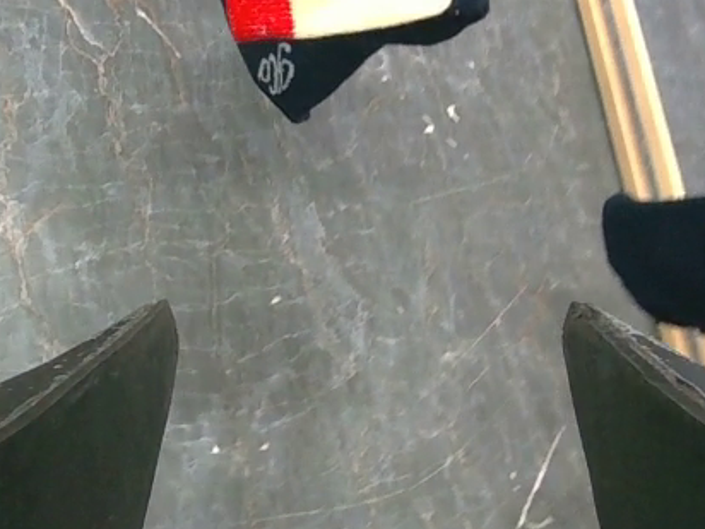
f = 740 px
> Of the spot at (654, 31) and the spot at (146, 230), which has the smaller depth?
spot at (146, 230)
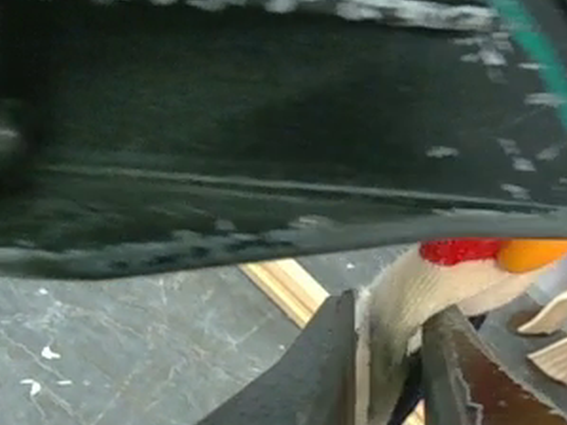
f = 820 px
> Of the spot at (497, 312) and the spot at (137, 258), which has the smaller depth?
spot at (137, 258)
